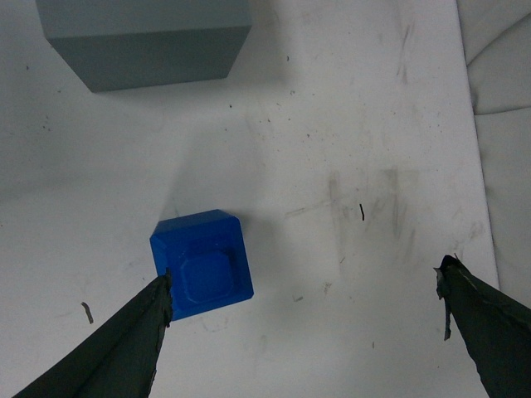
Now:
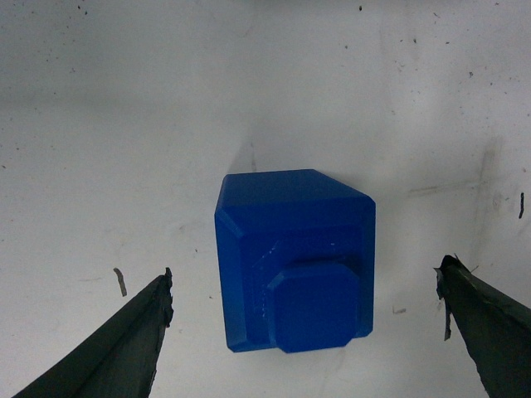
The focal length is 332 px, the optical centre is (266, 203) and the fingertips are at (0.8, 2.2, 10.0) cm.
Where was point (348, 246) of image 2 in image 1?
[225, 244]
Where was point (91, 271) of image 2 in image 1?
[63, 308]
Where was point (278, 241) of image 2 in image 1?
[186, 247]
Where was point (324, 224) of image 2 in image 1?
[210, 234]
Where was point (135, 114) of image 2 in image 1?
[88, 190]
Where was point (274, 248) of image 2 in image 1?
[184, 251]
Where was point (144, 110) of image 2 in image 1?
[94, 186]
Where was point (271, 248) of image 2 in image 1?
[183, 251]
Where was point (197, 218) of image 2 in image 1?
[141, 255]
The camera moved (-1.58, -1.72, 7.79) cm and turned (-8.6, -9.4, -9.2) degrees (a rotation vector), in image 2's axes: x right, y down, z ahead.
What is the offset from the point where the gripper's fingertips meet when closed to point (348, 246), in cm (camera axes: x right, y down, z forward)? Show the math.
In image 1: (225, 244)
Lens distortion: small
Without the rotation = (225, 244) rotated by (8.6, 9.4, 9.2) degrees = (278, 191)
Disparity in x = 278 - 348 = -70 px
Pixels from centre = 278 - 266 = 12 px
Depth = (focal length · move right - pixels from centre · move ahead) / disparity = (332 · (-1.58) - 12 · 7.79) / (-70) = (-524.56 - 93.48) / (-70) = -618.04 / (-70) = 8.8 cm
Right of the camera = (x - centre x) · depth / focal length = (348 - 266) · 8.8 / 332 = 2.2 cm
Down from the camera = (y - centre y) · depth / focal length = (246 - 203) · 8.8 / 332 = 1.1 cm
Offset = (right, down, depth) - fingertips = (2.2, 1.1, 8.8) - (0.8, 2.2, 10.0) = (1.4, -1.1, -1.2) cm
Between the fingers? maybe
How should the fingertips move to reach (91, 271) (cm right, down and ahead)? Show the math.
In image 1: (63, 308)
Lens distortion: small
Without the rotation = (63, 308) rotated by (8.6, 9.4, 9.2) degrees = (127, 224)
Disparity in y = 224 - 271 = -47 px
Pixels from centre = 224 - 203 = 21 px
Depth = (focal length · move down - pixels from centre · move ahead) / disparity = (332 · (-1.72) - 21 · 7.79) / (-47) = (-571.04 - 163.59) / (-47) = -734.63 / (-47) = 15.6 cm
Right of the camera = (x - centre x) · depth / focal length = (91 - 266) · 15.6 / 332 = -8.2 cm
Down from the camera = (y - centre y) · depth / focal length = (271 - 203) · 15.6 / 332 = 3.2 cm
Offset = (right, down, depth) - fingertips = (-8.2, 3.2, 15.6) - (0.8, 2.2, 10.0) = (-9.0, 1.0, 5.6) cm
Between the fingers? no
